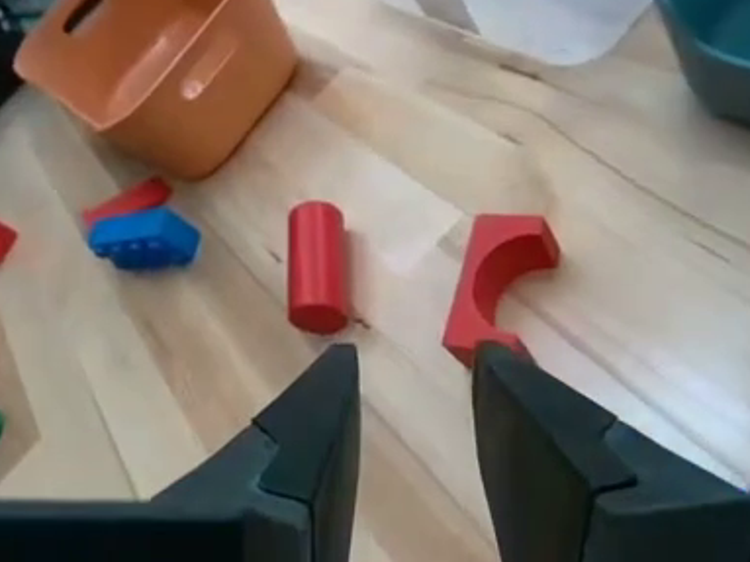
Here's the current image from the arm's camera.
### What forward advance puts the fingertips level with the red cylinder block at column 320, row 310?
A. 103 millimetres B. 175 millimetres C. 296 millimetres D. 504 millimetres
B

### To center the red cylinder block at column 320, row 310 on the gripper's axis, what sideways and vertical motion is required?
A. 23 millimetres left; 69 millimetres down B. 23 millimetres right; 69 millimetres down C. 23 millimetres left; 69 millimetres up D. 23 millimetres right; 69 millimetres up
A

